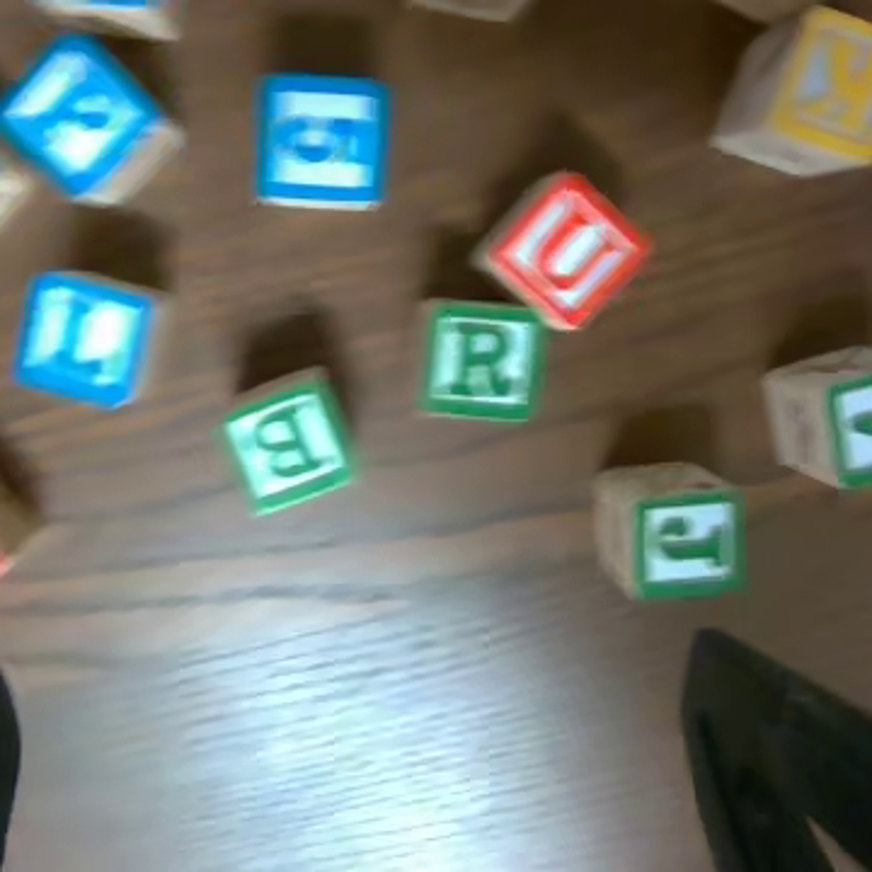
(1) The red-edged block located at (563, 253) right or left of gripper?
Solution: Right
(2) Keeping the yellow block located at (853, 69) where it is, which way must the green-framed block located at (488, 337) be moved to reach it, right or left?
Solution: Right
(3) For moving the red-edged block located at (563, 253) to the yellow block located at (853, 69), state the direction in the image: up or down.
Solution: Up
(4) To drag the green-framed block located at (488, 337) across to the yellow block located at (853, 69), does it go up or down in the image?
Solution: Up
